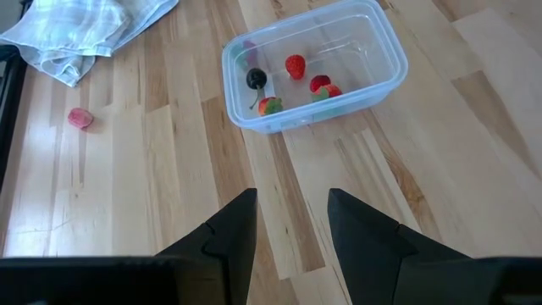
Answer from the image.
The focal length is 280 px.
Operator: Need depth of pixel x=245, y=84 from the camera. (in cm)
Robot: Somewhere near 33.6 cm.
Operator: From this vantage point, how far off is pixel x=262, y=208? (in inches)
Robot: I'd estimate 10.9 in.
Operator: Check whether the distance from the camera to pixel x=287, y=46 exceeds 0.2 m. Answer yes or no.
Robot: yes
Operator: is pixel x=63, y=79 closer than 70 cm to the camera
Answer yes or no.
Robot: yes
